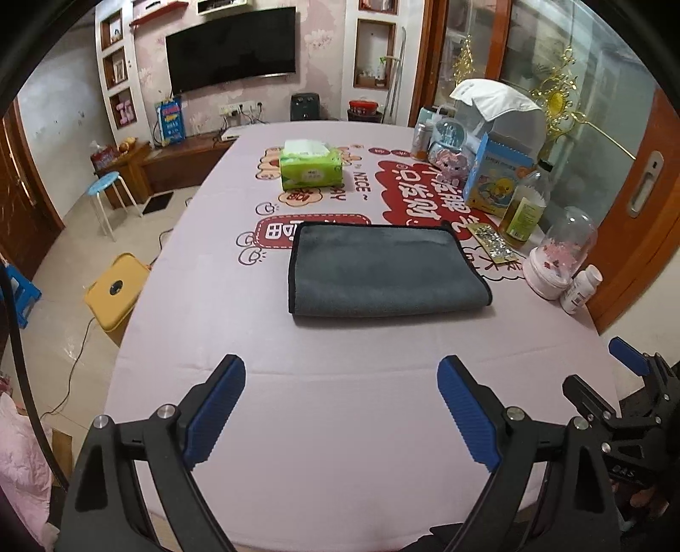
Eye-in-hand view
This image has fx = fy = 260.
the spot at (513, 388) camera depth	11.3 in
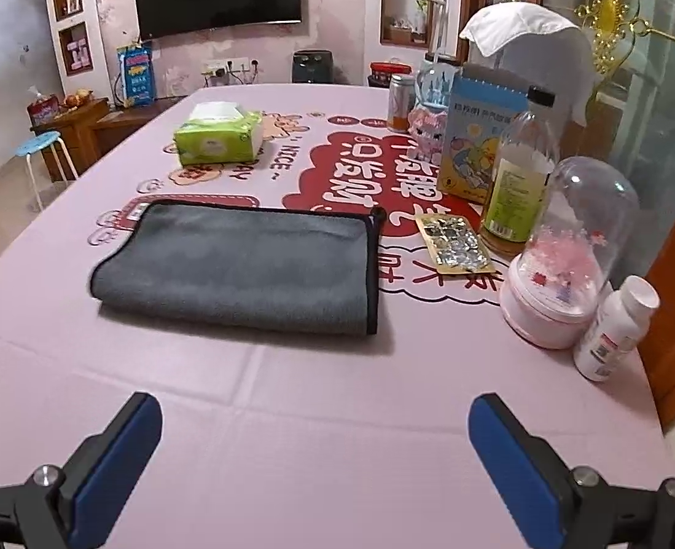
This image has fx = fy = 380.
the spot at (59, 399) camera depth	10.3 in
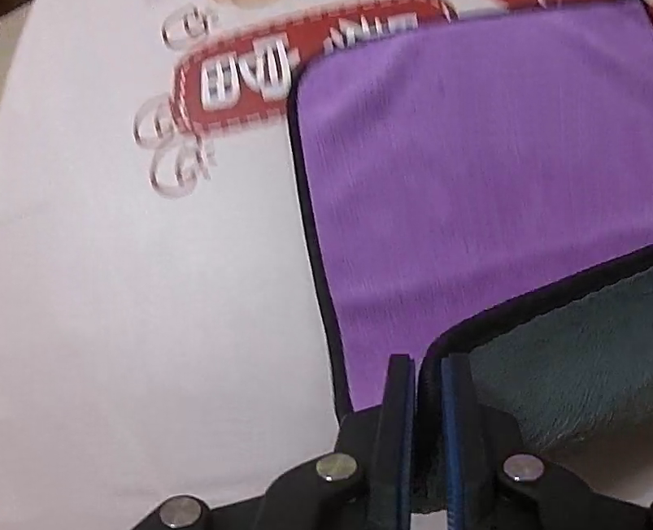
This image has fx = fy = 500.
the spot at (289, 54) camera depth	13.2 in
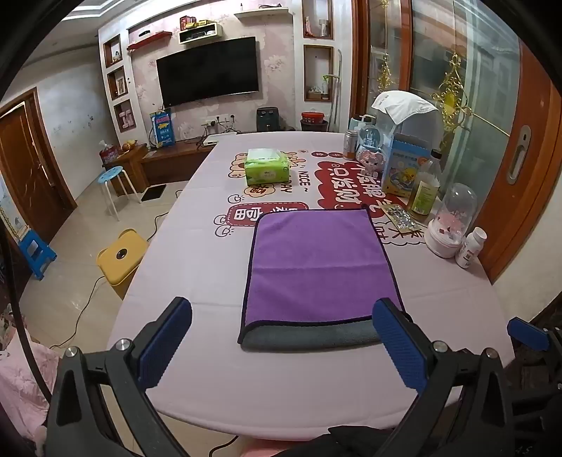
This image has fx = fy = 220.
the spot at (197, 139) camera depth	85.7 in
